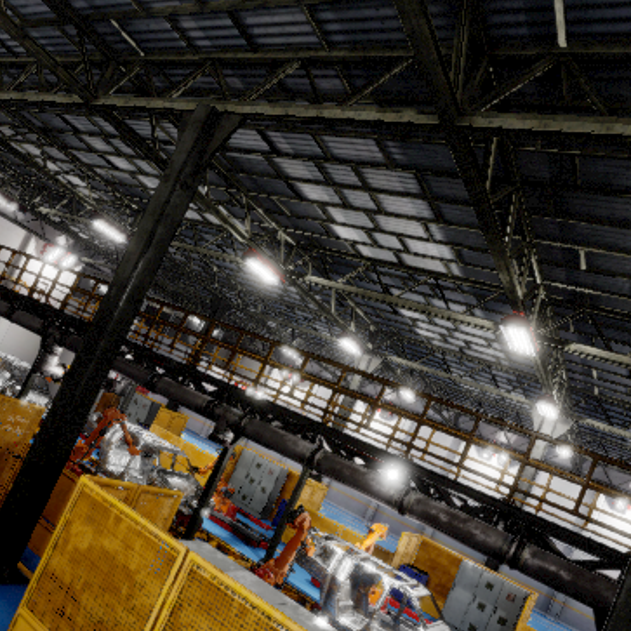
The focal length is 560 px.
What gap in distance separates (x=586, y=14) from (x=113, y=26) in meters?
8.10

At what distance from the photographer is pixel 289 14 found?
845 cm

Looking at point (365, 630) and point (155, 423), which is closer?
point (365, 630)

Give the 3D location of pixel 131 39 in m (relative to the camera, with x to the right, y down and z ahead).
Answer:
(-3.41, -5.00, 10.74)

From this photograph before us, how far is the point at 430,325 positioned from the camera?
800 inches

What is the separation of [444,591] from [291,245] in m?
12.4

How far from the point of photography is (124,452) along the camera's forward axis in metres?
16.6

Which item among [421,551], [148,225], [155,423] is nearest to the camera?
[148,225]

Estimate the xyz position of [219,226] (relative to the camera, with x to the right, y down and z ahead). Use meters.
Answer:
(-3.34, -2.95, 19.56)

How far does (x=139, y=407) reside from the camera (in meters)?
26.0

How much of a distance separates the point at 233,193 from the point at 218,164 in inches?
73.1

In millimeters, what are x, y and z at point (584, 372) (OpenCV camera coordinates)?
(8504, 1911, 17855)

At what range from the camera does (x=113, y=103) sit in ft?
36.0

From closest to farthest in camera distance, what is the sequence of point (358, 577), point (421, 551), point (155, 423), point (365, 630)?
1. point (365, 630)
2. point (358, 577)
3. point (421, 551)
4. point (155, 423)

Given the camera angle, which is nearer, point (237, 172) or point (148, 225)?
point (148, 225)

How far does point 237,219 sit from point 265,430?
338 inches

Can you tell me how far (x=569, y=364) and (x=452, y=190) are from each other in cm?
943

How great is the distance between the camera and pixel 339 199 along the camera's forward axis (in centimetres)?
1332

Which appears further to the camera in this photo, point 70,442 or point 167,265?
point 167,265

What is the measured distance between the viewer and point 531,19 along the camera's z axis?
6.84m

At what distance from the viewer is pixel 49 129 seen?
17.7 metres

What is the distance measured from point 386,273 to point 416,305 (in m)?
2.22

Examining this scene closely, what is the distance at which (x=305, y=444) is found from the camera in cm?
1106
